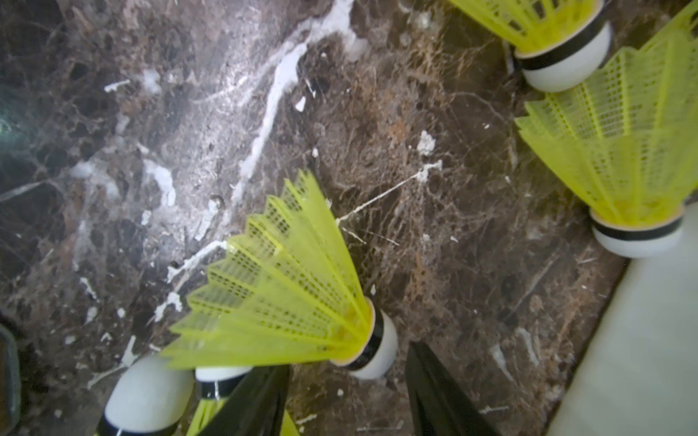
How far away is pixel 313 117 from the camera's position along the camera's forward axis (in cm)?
10.6

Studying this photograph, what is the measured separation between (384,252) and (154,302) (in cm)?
10.5

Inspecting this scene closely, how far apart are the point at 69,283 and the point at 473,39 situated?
0.201 m

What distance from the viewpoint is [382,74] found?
10.6cm

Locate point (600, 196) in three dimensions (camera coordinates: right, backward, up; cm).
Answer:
(10.3, -9.9, 0.8)

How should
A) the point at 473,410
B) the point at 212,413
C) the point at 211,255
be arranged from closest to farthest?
the point at 473,410, the point at 212,413, the point at 211,255

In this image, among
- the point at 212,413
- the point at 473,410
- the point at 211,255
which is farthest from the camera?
the point at 211,255

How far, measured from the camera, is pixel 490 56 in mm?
110

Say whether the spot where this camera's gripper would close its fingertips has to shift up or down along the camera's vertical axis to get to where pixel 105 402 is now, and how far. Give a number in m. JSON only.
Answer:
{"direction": "down", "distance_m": 0.028}

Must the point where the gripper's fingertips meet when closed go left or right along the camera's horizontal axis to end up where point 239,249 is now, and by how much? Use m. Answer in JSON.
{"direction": "left", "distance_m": 0.048}

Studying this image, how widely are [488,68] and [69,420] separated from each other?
0.241 metres

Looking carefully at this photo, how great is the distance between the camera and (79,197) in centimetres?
10.1

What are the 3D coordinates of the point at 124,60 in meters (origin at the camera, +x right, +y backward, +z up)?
(-0.089, -0.097, 0.058)

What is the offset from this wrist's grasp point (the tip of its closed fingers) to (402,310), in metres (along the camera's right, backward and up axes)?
(0.026, -0.024, 0.008)

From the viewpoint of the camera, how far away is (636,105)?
104 mm

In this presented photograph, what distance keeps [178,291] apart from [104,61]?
9.2 centimetres

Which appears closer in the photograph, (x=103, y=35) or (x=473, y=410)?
(x=473, y=410)

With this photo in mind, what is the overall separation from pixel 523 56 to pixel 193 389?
196 millimetres

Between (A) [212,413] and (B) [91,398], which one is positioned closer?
(A) [212,413]

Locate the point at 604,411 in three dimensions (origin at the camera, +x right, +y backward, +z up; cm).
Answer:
(11.7, -11.1, -8.3)

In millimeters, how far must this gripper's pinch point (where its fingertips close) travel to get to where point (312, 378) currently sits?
38

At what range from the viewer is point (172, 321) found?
109mm

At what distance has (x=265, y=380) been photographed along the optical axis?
7.3 cm

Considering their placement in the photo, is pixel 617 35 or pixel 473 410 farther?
pixel 617 35

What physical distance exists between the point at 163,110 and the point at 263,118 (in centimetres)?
4.0

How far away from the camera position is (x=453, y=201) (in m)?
0.116

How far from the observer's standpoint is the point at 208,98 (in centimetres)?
10.1
